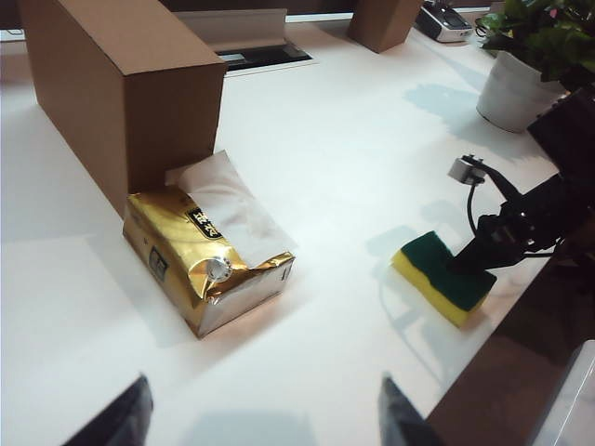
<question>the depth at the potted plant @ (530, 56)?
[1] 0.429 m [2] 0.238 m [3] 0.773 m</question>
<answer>3</answer>
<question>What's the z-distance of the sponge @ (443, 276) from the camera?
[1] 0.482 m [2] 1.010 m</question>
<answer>1</answer>
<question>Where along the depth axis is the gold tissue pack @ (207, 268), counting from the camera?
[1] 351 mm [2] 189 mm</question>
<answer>1</answer>
